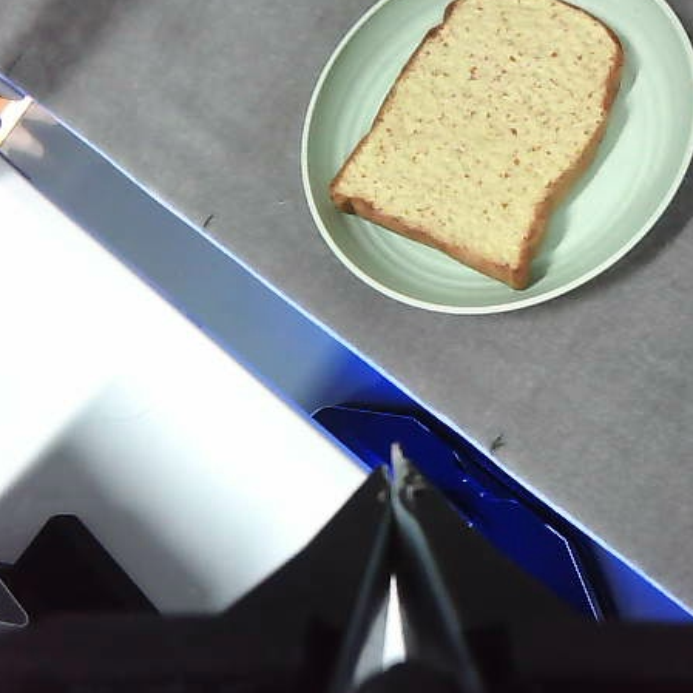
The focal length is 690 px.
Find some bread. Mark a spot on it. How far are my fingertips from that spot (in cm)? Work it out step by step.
Where the fingertips would meet: at (396, 482), depth: about 13.4 cm
Bread: at (493, 119), depth: about 35.3 cm
Forward = object depth - fingertip depth = 35.3 - 13.4 = 21.9 cm
Right of the fingertips: about 4.9 cm
Down from the fingertips: about -14.2 cm
Distance = sqrt(forward^2 + right^2 + down^2) = sqrt(21.9^2 + 4.9^2 + (-14.2)^2) = 26.6 cm
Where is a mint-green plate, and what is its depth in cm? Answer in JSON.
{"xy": [633, 179], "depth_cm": 34.1}
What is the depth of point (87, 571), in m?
0.38
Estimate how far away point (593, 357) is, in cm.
33.2
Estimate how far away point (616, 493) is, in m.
0.32
